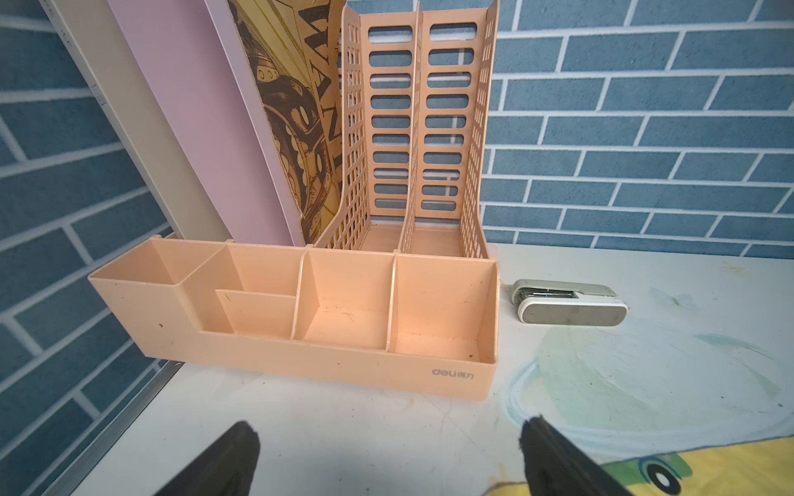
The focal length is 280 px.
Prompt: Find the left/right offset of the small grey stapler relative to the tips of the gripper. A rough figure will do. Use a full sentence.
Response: The TCP must translate sideways to align with the small grey stapler, by 17 cm right.

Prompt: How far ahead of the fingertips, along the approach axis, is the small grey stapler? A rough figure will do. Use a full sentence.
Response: The gripper's remaining advance to be level with the small grey stapler is 18 cm.

